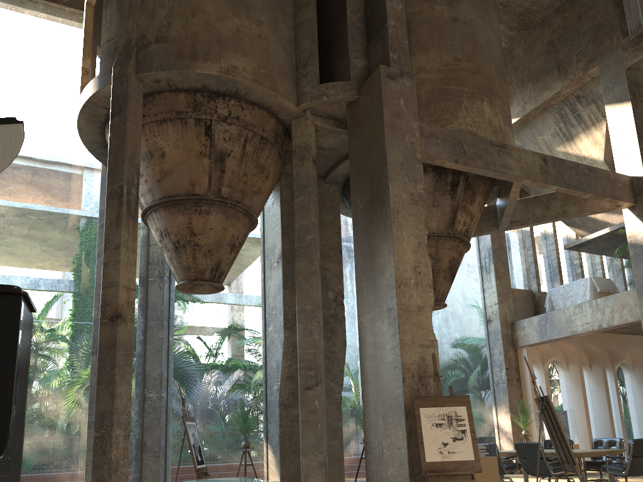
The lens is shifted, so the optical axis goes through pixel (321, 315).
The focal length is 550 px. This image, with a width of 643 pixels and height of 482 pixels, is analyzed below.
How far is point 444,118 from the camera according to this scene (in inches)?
398

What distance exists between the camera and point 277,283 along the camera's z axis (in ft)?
35.9

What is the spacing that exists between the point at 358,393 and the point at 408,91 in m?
39.2

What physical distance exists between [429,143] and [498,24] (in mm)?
4386

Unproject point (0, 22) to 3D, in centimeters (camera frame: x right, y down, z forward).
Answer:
(-1390, -1267, 2387)

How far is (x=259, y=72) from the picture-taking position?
332 inches

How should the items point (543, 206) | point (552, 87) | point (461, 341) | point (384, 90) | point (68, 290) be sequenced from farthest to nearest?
point (461, 341), point (68, 290), point (552, 87), point (543, 206), point (384, 90)

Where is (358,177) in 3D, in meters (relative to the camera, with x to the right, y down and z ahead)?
(0.58, -2.15, 8.60)

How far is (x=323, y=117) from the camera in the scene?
944 cm

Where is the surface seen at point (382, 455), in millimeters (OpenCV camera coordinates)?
(824, 1910, 7506)

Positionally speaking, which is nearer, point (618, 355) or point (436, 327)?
point (618, 355)

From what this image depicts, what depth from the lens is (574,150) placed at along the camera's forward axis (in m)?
14.7

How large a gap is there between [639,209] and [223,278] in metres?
8.86

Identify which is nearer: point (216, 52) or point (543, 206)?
point (216, 52)

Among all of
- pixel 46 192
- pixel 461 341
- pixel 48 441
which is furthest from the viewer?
pixel 461 341

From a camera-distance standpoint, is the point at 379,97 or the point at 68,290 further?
the point at 68,290

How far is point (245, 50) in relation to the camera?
8.36m

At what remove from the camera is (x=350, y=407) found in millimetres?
46852

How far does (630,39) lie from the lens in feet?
39.7

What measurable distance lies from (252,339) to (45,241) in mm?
18581

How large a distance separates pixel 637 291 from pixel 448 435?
7.37 metres

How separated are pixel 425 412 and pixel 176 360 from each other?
119ft

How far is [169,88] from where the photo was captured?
8.35m
